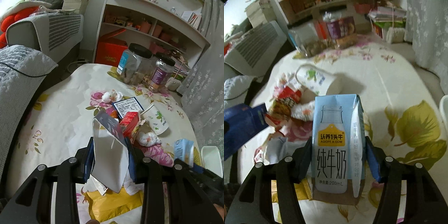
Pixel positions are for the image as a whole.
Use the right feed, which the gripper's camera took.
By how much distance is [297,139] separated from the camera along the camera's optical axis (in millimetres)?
209

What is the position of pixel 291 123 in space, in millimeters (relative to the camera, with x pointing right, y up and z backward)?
(-102, -25, -225)

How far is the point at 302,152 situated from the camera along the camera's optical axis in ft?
0.282

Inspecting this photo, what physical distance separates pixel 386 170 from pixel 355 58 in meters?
0.297

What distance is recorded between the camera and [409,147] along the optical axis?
142mm

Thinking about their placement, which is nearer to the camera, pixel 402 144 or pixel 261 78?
pixel 402 144

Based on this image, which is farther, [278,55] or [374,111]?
[278,55]

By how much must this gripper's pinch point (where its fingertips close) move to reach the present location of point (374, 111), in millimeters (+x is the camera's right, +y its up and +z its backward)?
(67, 39, -63)

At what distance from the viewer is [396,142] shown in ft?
0.505

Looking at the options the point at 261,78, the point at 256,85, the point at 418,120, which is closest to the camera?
the point at 418,120

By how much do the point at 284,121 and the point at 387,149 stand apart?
19.3 centimetres

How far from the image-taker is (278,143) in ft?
0.432

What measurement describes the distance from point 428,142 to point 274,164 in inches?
8.89

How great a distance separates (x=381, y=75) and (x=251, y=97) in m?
0.522

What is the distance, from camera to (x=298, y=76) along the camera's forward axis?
0.204 metres

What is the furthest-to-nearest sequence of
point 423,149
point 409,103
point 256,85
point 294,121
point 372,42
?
point 256,85 > point 372,42 > point 294,121 > point 409,103 > point 423,149

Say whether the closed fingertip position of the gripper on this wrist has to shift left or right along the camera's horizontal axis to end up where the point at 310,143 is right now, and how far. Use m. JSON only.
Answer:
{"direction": "left", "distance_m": 0.031}

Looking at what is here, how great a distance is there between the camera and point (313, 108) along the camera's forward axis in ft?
0.671

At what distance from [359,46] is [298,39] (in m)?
0.212

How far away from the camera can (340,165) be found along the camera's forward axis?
0.305 feet

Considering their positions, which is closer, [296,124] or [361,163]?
[361,163]

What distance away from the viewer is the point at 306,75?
0.199m

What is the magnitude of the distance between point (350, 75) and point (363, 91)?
61 millimetres

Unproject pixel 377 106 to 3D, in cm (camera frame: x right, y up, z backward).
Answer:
(8.1, 1.1, -19.5)

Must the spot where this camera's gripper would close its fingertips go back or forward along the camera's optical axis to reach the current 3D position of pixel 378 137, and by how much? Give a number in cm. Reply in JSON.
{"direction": "forward", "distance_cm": 3.8}

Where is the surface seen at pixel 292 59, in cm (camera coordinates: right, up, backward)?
(-18.6, 22.2, -38.5)

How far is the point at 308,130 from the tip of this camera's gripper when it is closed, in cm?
10.4
